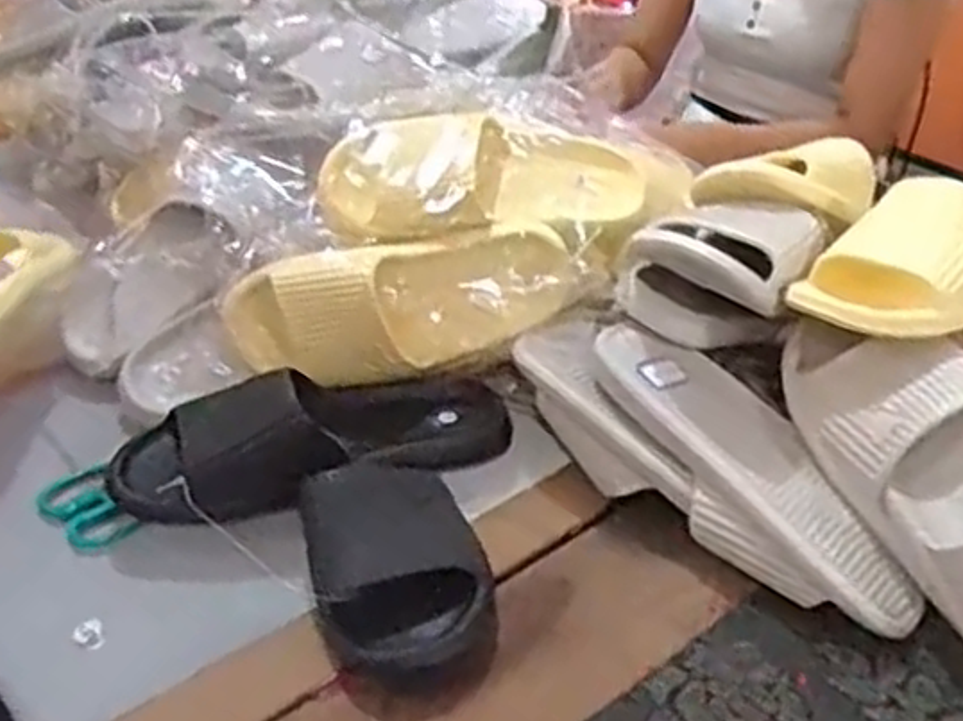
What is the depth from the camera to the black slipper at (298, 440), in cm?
78.2
